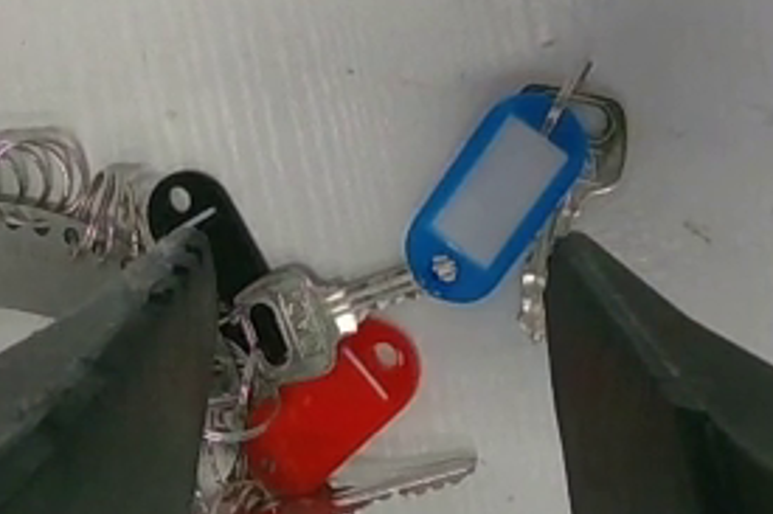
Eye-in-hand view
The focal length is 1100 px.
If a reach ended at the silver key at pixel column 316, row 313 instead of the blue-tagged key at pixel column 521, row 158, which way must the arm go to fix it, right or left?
right
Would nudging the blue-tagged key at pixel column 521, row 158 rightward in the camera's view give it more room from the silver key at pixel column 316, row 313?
yes
